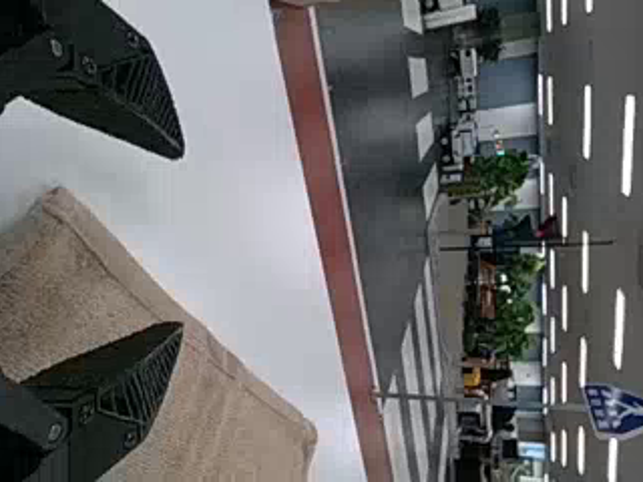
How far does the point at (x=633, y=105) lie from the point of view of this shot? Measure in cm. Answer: 508.4 cm
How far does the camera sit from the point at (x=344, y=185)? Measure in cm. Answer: 330.0 cm
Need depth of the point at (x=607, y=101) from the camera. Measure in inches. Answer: 244.3 in
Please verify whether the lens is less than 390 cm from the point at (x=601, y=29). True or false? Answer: False
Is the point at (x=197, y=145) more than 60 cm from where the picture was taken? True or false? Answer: False
